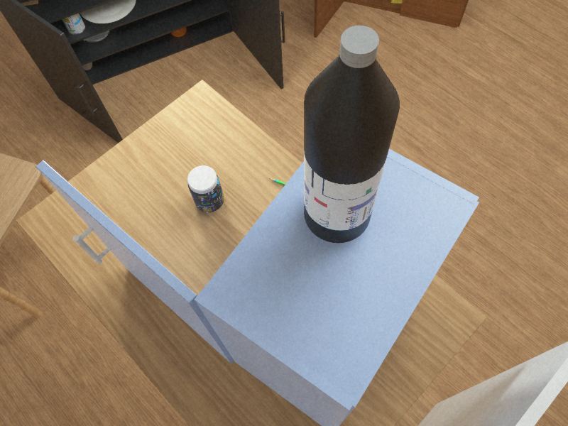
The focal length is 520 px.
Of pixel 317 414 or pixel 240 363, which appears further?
pixel 240 363

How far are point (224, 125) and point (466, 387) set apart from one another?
1.269 m

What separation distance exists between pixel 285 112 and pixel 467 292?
109.7 cm

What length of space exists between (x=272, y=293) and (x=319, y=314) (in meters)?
0.064

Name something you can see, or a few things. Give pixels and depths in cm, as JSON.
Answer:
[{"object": "bottle", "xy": [347, 138], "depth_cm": 46.2}, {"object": "jar", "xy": [205, 189], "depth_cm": 108.7}]

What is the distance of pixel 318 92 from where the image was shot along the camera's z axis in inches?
18.12

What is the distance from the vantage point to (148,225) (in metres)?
1.169

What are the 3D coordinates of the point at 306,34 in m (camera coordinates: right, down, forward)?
(0.110, -0.879, 2.578)

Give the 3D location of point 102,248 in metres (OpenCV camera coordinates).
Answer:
(-0.398, 0.077, 1.149)

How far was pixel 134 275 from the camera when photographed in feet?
3.639

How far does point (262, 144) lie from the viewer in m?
1.253

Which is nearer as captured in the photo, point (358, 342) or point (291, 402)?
point (358, 342)

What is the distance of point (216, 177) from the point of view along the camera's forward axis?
110.5 centimetres

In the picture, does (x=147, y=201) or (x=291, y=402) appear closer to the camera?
(x=291, y=402)

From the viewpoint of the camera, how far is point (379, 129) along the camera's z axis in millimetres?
462

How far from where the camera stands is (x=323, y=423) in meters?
0.915

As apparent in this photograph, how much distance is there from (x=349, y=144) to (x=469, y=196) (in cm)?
29.8

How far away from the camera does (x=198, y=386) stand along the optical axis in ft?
3.328
